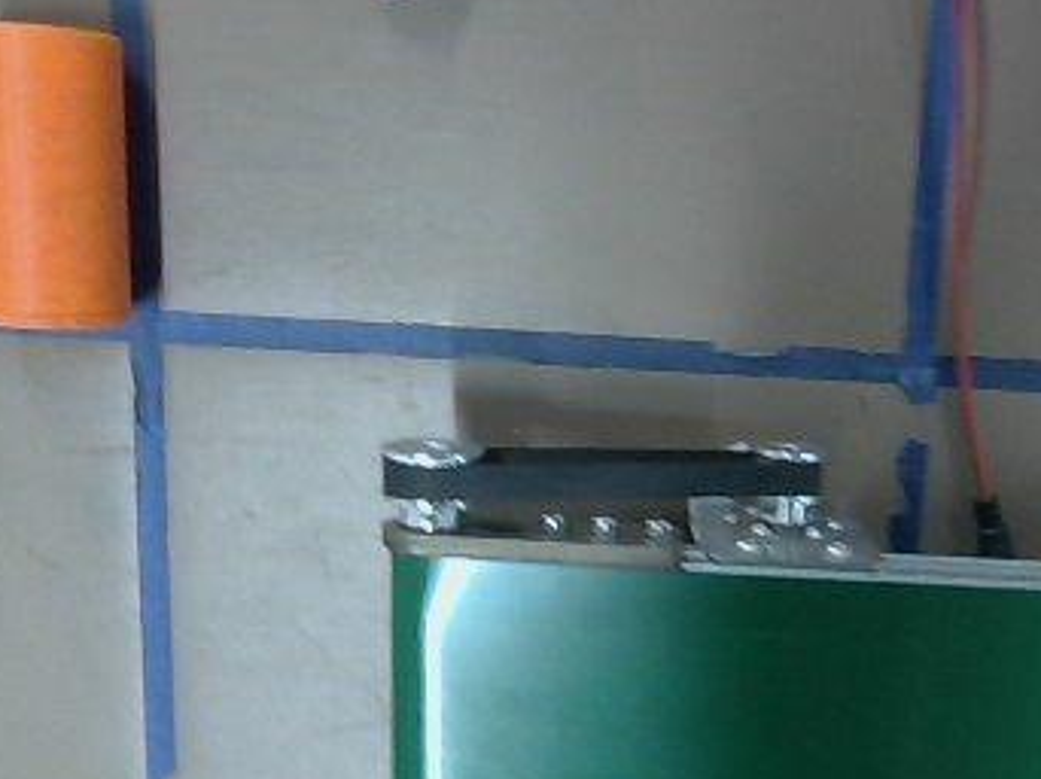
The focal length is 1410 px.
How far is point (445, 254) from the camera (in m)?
0.43
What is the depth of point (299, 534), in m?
0.46
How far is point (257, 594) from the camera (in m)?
0.46
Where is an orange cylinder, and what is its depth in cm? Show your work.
Pixel: (35, 86)
Opposite edges: (34, 26), (45, 327)
Size in the image = sqrt((45 - 34)**2 + (327 - 26)**2) = 301 px
Physical size ~ 8.1 cm
Depth = focal length * physical size / size in the image = 1410 * 8.1 / 301 = 37.9 cm
